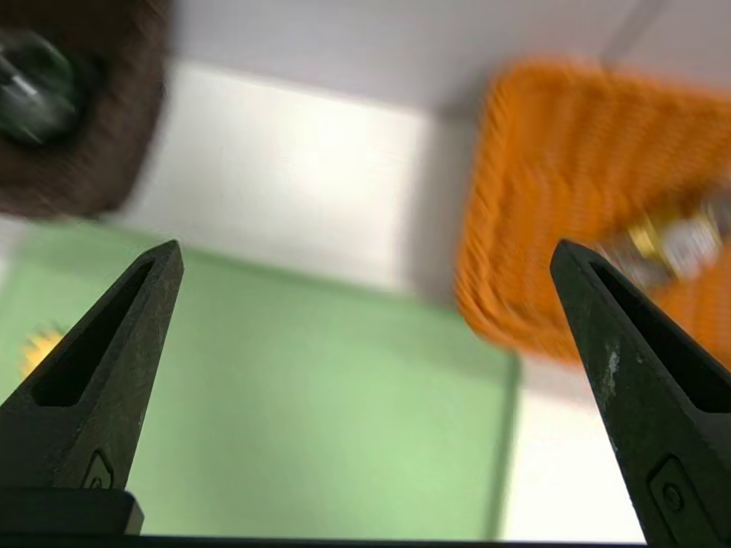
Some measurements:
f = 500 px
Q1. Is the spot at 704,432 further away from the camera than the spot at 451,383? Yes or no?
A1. No

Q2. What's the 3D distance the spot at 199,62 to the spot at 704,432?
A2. Roughly 453 mm

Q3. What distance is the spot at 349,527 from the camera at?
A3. Roughly 321 mm

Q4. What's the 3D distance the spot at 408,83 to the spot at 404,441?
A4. Roughly 275 mm

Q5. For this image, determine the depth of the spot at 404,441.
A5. Roughly 341 mm

